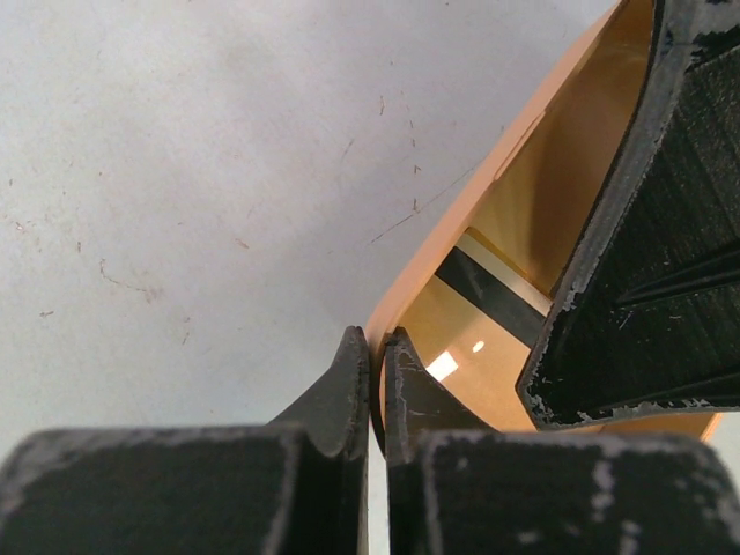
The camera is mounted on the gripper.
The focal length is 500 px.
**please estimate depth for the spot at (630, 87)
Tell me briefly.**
Maybe 0.158 meters.

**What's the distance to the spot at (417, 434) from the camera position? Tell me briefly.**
Roughly 0.074 meters.

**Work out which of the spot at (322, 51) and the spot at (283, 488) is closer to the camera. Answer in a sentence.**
It's the spot at (283, 488).

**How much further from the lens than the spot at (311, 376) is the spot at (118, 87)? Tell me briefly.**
Roughly 0.064 meters farther from the camera.

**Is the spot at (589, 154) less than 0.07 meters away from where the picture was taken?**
No

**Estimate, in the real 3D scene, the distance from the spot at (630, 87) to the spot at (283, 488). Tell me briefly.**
Just about 0.173 meters.

